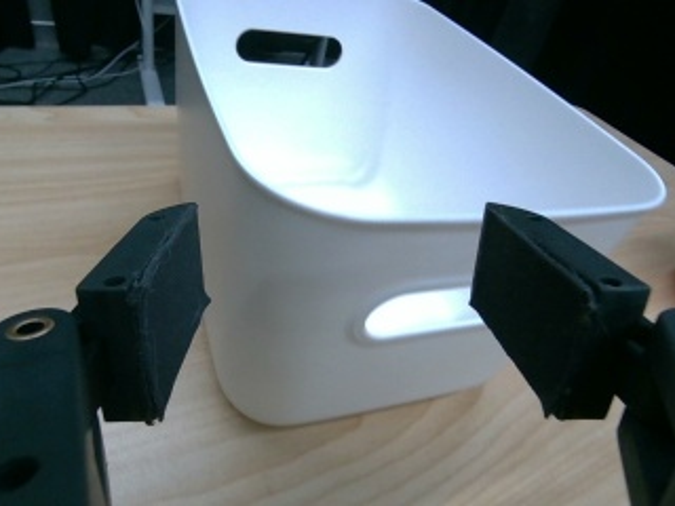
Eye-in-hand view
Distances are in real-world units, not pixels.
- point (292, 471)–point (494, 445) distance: 4.6 inches
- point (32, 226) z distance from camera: 11.0 inches
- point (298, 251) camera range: 5.5 inches
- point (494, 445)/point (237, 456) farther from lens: point (494, 445)
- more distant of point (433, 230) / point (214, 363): point (214, 363)
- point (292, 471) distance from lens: 8.7 inches
